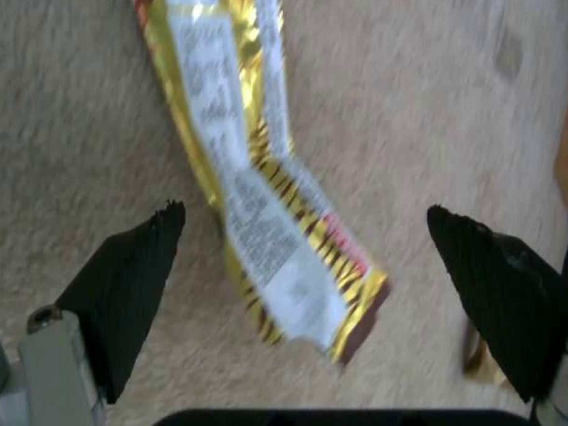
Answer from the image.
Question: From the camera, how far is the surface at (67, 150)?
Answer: I'd estimate 113 mm.

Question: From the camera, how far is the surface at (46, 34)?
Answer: I'd estimate 105 mm.

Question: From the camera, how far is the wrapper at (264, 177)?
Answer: I'd estimate 145 mm.

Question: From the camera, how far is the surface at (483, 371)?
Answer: I'd estimate 410 mm.

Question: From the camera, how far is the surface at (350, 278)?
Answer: I'd estimate 146 mm.

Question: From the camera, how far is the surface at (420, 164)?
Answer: I'd estimate 277 mm.

